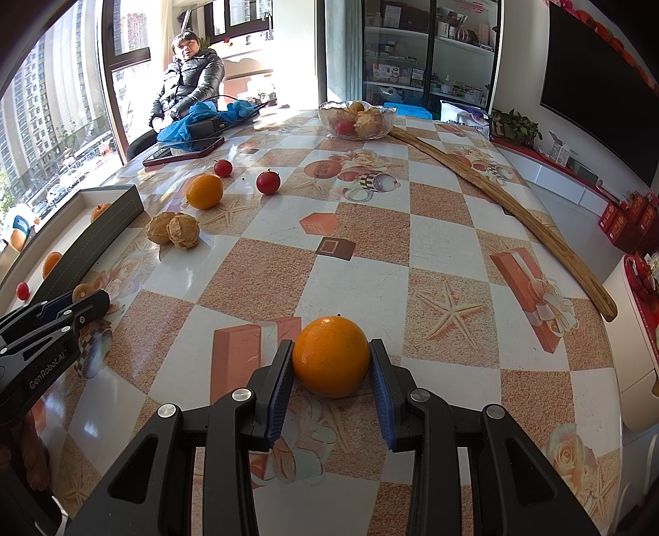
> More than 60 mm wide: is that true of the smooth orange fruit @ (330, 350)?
no
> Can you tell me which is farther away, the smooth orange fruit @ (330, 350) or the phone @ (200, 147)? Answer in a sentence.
The phone is more distant.
